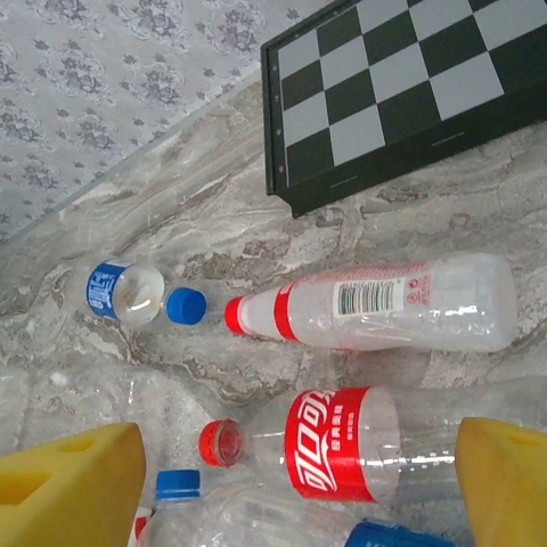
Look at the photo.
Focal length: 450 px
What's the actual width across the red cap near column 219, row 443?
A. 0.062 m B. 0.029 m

B

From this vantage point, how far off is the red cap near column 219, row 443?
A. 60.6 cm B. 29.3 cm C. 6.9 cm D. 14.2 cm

B

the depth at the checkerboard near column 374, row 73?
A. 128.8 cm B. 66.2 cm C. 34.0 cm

C

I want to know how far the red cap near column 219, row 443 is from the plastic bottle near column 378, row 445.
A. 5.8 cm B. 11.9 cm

B

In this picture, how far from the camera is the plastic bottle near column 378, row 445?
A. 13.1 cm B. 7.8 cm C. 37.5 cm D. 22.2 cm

D

